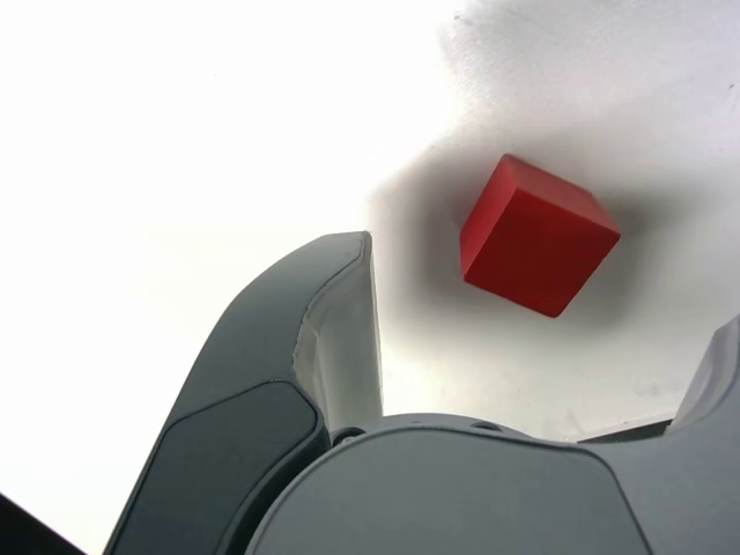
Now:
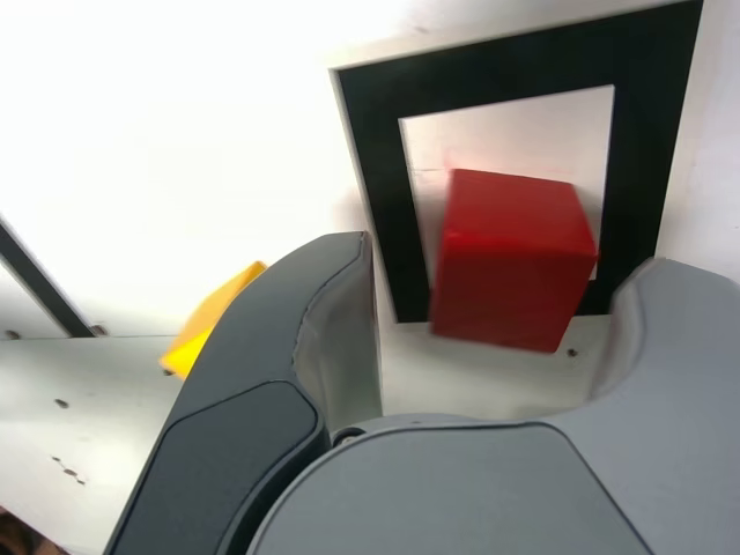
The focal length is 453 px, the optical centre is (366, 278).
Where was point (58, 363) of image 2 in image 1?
out of view
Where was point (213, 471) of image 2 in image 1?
on the gripper
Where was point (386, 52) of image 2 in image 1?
[605, 433]
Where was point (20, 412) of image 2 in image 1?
out of view
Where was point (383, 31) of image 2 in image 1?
[602, 426]
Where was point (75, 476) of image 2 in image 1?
out of view
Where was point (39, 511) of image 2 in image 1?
out of view
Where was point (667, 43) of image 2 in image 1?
out of view
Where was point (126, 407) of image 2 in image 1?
out of view
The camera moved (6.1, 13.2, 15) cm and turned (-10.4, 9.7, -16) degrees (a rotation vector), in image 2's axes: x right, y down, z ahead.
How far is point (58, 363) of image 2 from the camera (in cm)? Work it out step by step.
Same point in image 1: out of view, so can't triangulate
Estimated depth ~ 27.3 cm
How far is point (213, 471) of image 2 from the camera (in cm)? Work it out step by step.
Same point in image 1: it moves with the camera, so can't triangulate
Estimated depth ~ 6.3 cm
